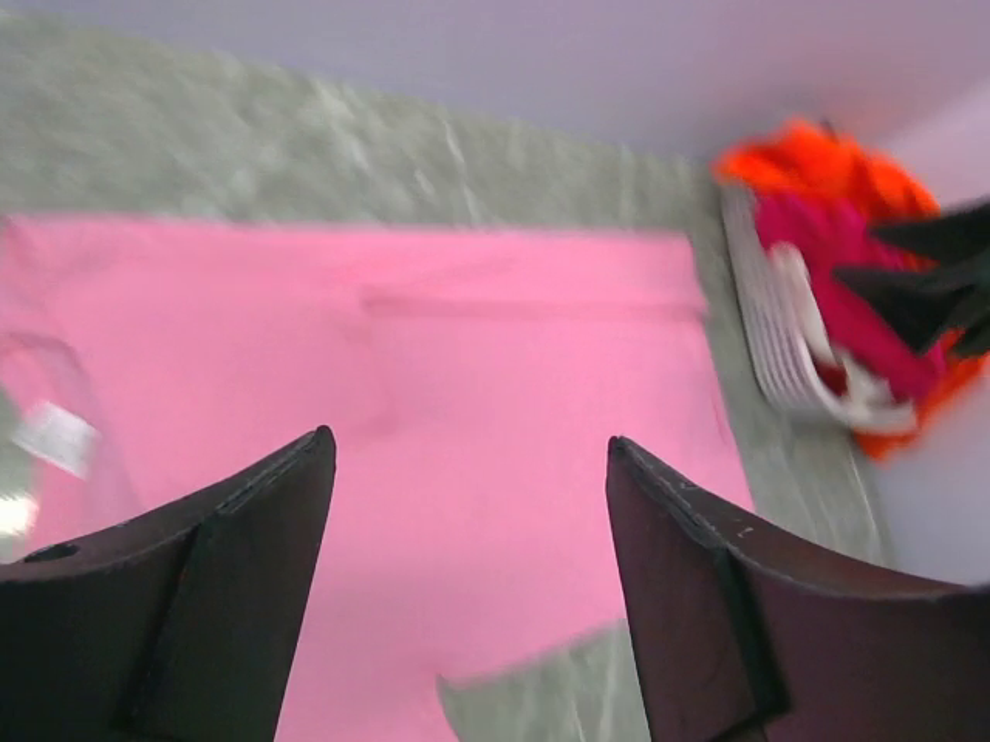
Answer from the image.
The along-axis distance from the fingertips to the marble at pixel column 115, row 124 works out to 0.335 metres.
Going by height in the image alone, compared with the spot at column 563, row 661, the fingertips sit higher.
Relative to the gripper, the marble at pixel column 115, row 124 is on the left.
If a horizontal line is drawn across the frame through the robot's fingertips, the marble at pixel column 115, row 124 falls above it.
